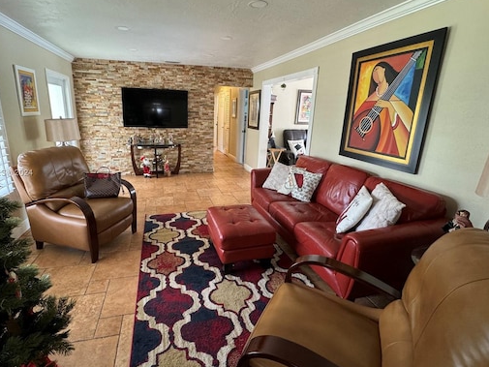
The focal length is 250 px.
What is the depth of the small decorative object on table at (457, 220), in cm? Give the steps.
Edge pixels: (442, 228), (471, 222)
Real size: about 19.5 cm
Size in the image = sqrt((471 - 442)^2 + (228 - 222)^2) = 30 px
Distance from the camera = focal length * real size / size in the image = 250 * 19.5 / 30 = 162.5 cm
